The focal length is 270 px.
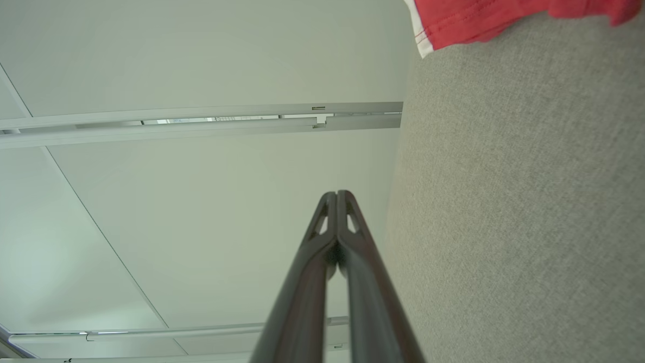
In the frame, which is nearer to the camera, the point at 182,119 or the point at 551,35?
the point at 551,35

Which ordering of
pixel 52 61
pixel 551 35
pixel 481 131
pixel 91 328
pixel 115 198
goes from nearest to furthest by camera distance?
1. pixel 551 35
2. pixel 481 131
3. pixel 52 61
4. pixel 115 198
5. pixel 91 328

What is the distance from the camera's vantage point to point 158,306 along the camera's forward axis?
112.2cm

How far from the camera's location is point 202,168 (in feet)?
2.497

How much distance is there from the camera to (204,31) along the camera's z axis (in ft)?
1.899

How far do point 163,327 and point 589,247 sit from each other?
1527mm

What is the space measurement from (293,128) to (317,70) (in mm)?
155

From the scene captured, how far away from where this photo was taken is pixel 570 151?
0.415 ft

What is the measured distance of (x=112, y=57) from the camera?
60.5cm

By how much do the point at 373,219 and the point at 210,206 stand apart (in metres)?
0.519

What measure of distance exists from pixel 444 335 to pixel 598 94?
25.2 cm

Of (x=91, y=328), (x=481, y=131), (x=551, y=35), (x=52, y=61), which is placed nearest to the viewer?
(x=551, y=35)

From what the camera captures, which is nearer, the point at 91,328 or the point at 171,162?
the point at 171,162

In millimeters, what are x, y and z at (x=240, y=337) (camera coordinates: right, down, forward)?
(-390, 743, 1265)

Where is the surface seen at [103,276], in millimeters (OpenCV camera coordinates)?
(-842, 367, 1009)

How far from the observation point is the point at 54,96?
654mm

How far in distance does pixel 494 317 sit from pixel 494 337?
17 millimetres

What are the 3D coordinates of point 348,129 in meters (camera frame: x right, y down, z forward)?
(0.067, -0.138, 0.699)

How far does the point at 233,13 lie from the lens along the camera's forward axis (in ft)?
1.843

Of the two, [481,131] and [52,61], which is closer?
[481,131]

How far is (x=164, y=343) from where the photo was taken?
1285mm

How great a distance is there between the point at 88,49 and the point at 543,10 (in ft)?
2.744

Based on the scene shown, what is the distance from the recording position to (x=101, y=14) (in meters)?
0.555
